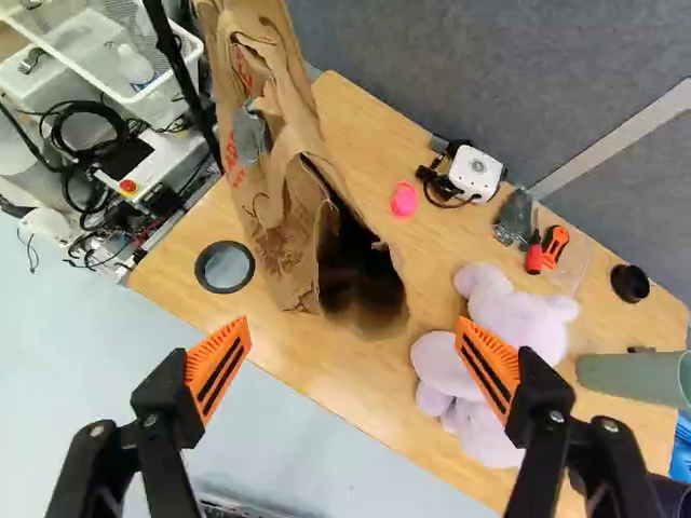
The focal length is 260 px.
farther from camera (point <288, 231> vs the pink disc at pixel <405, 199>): The pink disc at pixel <405, 199>.
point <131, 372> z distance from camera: 93 cm.
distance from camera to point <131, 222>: 70 cm.
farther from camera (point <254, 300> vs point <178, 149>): Point <178, 149>.
